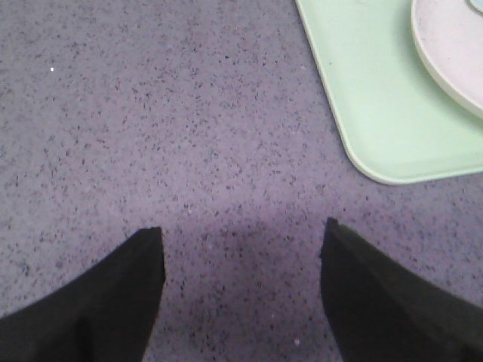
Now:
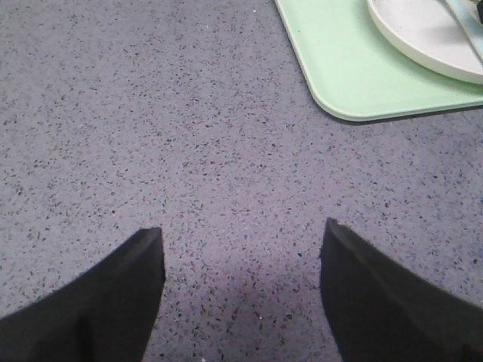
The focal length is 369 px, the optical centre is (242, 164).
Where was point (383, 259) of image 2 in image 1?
on the gripper
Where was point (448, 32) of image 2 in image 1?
out of view
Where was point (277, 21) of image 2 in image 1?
[304, 48]
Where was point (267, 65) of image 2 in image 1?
[294, 108]
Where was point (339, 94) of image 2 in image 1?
[376, 147]
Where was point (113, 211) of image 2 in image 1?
hidden
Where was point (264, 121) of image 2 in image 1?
[291, 183]
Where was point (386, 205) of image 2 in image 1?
hidden
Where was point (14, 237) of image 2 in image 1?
hidden
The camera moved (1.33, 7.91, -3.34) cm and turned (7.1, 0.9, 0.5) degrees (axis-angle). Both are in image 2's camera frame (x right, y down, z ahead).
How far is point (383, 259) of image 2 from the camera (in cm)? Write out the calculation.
Same point in image 1: it moves with the camera, so can't triangulate
Depth ≈ 9.1 cm
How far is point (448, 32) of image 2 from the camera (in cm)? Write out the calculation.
Same point in image 1: out of view, so can't triangulate
Depth ≈ 35.6 cm
